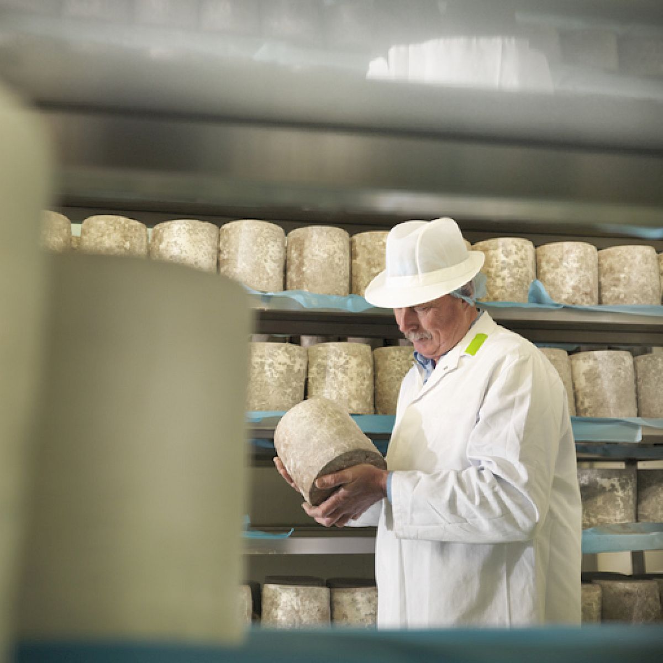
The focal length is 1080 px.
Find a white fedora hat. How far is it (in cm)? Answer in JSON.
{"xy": [422, 264], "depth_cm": 281.4}
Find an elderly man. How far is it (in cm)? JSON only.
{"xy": [464, 457], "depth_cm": 266.7}
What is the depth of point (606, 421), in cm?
352.9
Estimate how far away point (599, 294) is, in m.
3.731
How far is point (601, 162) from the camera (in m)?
1.334
